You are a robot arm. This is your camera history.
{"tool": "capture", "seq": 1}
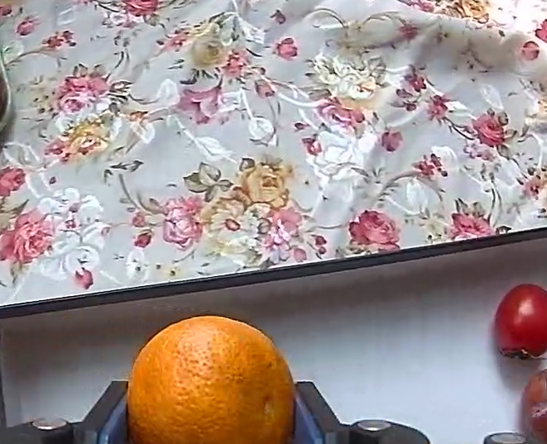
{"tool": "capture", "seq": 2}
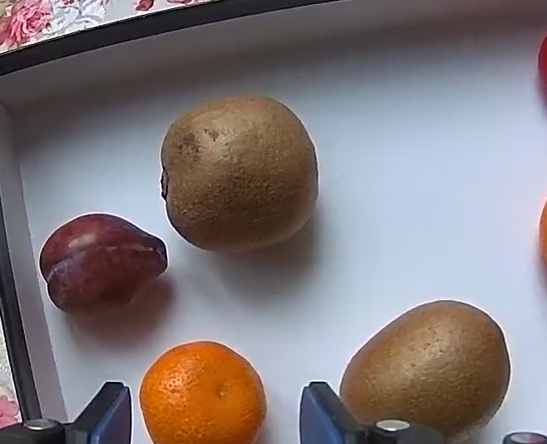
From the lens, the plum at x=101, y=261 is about 19.2 cm away.
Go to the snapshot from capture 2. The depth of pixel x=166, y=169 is 20.0 cm.
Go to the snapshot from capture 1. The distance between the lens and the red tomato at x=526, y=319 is 27.5 cm.
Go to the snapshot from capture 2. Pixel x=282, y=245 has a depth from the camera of 22.8 cm.
